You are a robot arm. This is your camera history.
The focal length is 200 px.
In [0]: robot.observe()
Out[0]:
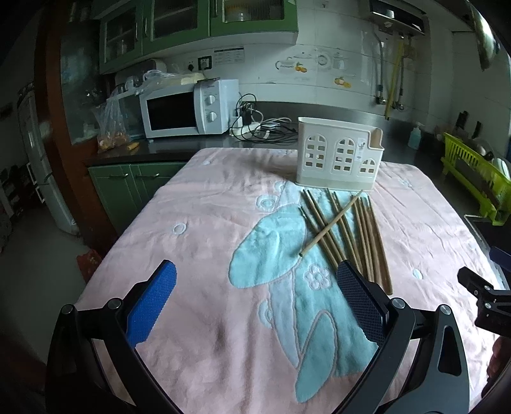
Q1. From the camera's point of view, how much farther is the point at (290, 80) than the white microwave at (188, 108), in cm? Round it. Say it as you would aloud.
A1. seventeen centimetres

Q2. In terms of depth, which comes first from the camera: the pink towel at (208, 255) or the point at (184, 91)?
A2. the pink towel at (208, 255)

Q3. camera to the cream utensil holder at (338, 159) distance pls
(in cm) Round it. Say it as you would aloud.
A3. thirty-eight centimetres

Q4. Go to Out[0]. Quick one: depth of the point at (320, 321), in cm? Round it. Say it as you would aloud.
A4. nineteen centimetres

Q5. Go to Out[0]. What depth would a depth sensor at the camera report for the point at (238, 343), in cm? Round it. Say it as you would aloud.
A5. seventeen centimetres

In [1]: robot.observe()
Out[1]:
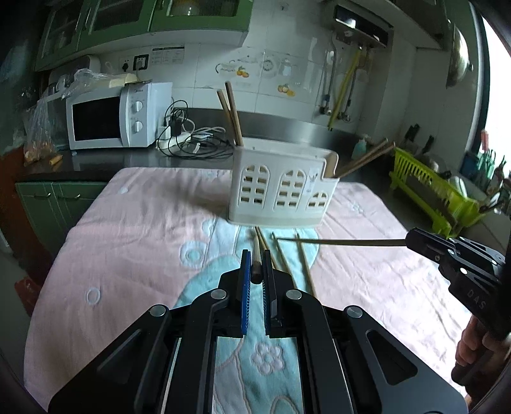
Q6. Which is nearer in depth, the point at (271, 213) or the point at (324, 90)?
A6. the point at (271, 213)

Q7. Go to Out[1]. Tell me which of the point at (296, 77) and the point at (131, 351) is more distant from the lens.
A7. the point at (296, 77)

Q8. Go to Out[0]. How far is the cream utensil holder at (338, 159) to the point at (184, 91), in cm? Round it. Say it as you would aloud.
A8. seventy centimetres

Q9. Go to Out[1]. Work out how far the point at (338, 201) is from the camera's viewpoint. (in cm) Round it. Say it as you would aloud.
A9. fifty centimetres

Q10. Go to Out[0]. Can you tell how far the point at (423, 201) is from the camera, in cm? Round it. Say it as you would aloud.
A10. thirty-seven centimetres

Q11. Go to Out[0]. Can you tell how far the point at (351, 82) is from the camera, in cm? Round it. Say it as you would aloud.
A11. eighty-six centimetres

